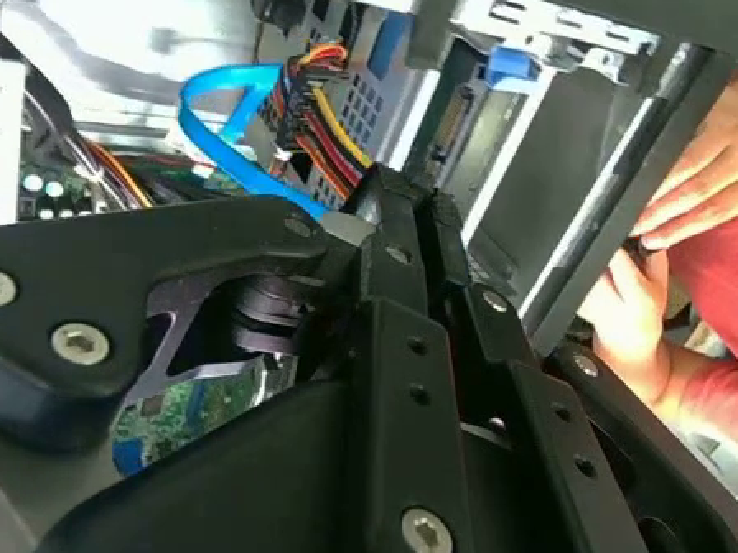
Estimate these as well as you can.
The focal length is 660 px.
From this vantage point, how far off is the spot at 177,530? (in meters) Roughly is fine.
0.06 m
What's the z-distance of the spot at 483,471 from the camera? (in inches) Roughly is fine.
3 in
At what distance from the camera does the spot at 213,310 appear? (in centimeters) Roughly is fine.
11 cm
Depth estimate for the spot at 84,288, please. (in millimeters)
76 mm
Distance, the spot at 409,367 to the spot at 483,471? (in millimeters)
16 mm
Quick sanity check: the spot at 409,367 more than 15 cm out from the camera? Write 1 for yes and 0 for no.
0
